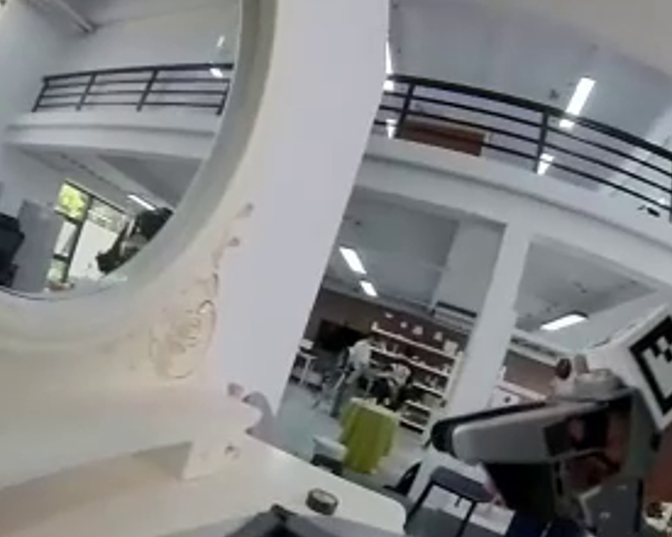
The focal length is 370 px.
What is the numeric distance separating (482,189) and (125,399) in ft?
10.538

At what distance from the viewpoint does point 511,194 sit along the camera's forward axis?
305.0cm

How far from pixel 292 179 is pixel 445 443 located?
2.113 feet

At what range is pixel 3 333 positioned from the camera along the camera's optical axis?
0.234 metres

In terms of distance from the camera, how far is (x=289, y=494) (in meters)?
0.491

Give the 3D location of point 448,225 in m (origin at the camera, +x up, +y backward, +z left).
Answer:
(0.428, -3.662, -1.097)

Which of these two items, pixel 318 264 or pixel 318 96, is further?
pixel 318 264

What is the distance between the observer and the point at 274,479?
526 mm

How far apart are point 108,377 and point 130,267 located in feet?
0.473

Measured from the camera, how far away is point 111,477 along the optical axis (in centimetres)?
33.7

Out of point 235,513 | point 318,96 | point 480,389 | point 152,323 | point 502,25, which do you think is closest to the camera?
point 235,513

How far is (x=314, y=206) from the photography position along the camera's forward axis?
0.988 metres

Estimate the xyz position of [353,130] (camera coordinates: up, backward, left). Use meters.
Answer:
(0.440, -1.180, -0.060)

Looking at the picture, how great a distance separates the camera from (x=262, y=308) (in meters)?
0.818

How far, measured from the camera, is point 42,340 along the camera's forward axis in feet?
0.913

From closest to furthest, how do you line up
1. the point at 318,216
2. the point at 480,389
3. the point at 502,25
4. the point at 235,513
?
the point at 235,513 < the point at 318,216 < the point at 480,389 < the point at 502,25

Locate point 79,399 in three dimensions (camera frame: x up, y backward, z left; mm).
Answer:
(-139, -330, 284)

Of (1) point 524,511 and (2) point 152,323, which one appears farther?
(2) point 152,323

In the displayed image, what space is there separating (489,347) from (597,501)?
2831mm

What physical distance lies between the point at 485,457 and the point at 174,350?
441 millimetres

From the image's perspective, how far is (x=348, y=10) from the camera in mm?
830

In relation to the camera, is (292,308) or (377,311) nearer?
(292,308)

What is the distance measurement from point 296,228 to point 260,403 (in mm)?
511
